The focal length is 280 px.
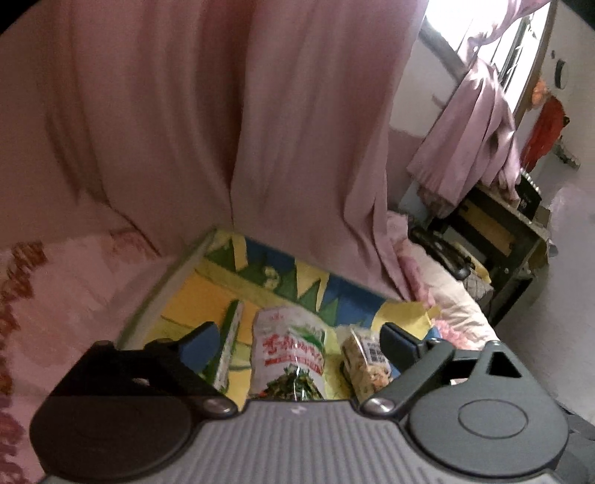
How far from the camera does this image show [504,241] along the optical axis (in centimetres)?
68.1

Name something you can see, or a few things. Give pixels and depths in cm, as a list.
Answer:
- pink curtain (260, 130): 38.9 cm
- thin green-and-white packet (229, 346): 24.5 cm
- dark desk (502, 231): 69.1 cm

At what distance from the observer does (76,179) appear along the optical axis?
0.286 m

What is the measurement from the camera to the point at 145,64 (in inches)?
9.48

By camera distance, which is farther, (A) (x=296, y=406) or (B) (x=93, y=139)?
(B) (x=93, y=139)

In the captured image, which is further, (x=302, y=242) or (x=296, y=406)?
(x=302, y=242)

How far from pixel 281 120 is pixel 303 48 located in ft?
0.422

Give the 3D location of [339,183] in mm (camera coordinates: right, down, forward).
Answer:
(76, -142, 499)

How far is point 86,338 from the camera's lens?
0.594 ft

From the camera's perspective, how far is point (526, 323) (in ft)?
4.351

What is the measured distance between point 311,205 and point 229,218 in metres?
0.151

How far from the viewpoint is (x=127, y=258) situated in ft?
0.919

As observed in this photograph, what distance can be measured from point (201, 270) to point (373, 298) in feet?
0.823

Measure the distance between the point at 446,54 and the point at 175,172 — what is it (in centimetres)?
71.8

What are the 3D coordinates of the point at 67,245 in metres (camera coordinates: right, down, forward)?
(-0.269, -0.016, 0.237)

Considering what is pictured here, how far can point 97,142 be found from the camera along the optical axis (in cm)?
26.0

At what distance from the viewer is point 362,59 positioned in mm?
364

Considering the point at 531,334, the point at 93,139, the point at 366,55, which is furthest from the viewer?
the point at 531,334
